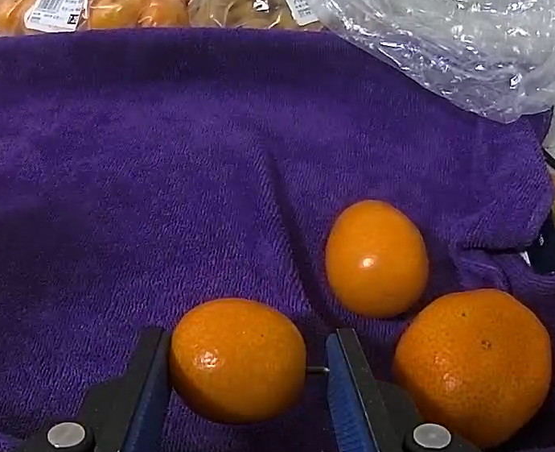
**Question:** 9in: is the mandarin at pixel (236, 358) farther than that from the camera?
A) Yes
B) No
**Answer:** B)

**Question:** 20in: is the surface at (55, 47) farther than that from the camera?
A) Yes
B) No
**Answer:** B)

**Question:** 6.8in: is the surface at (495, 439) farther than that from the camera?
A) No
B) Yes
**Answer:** A)

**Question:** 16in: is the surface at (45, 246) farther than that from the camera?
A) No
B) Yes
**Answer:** A)

